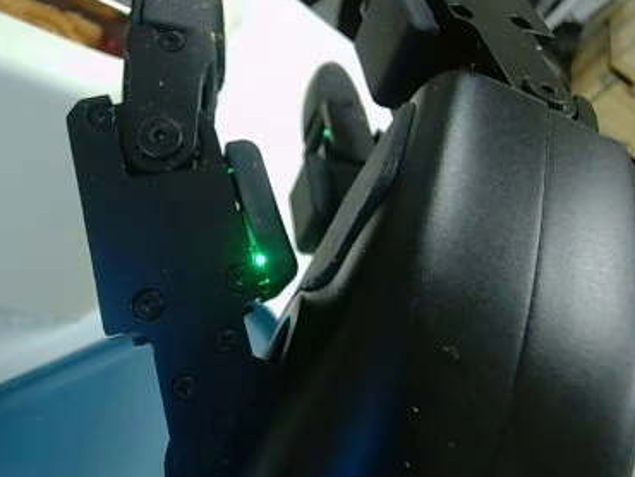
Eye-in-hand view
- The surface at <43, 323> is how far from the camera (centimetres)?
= 26.2
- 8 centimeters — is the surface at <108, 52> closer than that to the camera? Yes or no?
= No.
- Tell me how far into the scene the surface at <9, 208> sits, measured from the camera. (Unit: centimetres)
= 19.0
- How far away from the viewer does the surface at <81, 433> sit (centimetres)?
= 24.6
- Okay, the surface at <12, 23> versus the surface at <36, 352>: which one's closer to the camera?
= surface at <12, 23>
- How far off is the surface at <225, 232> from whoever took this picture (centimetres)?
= 7.4
